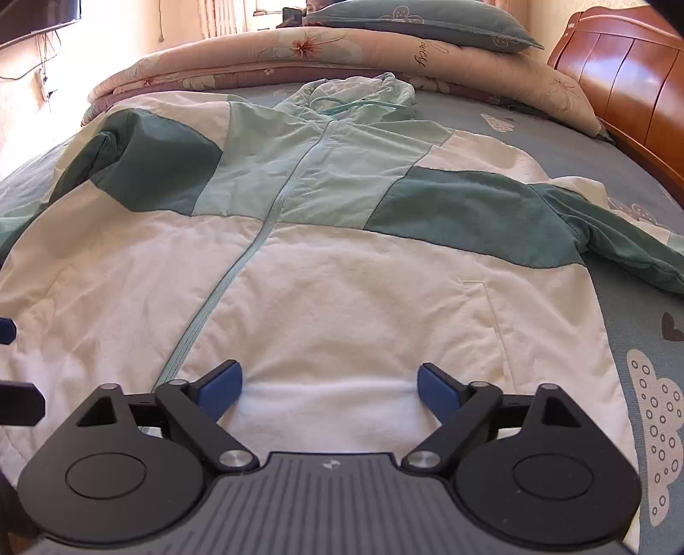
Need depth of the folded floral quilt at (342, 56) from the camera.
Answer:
I'd say 28.0 inches.
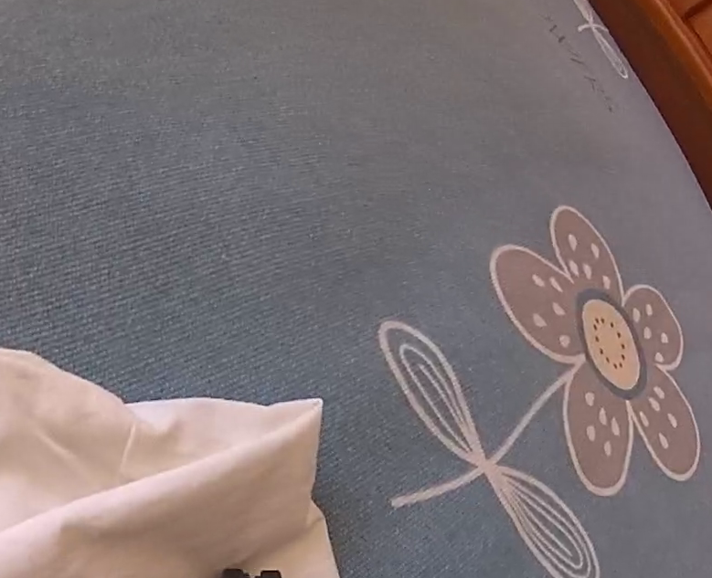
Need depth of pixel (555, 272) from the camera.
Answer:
I'd say 12.1 inches.
